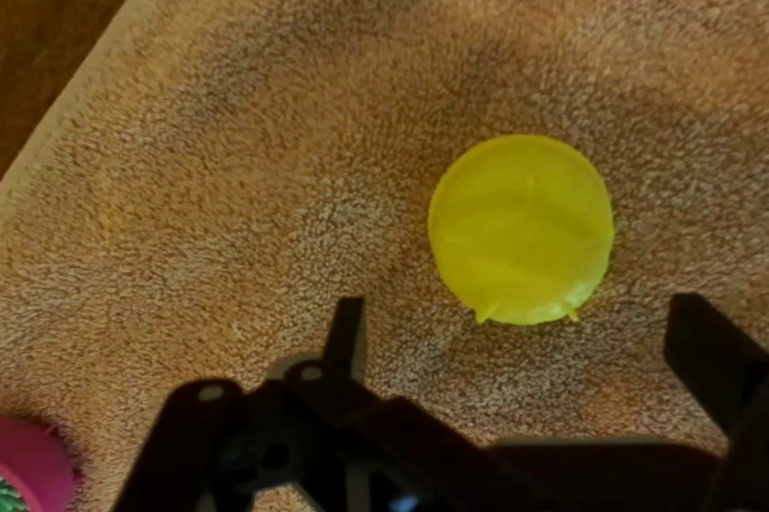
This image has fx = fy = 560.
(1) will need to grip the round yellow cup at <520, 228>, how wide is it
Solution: 5.9 cm
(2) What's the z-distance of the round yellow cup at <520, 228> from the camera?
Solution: 17.1 cm
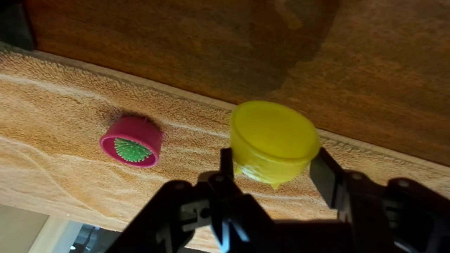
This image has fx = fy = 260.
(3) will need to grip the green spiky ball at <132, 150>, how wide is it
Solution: 3.6 cm
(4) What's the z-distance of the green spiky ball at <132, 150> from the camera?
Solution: 26.6 cm
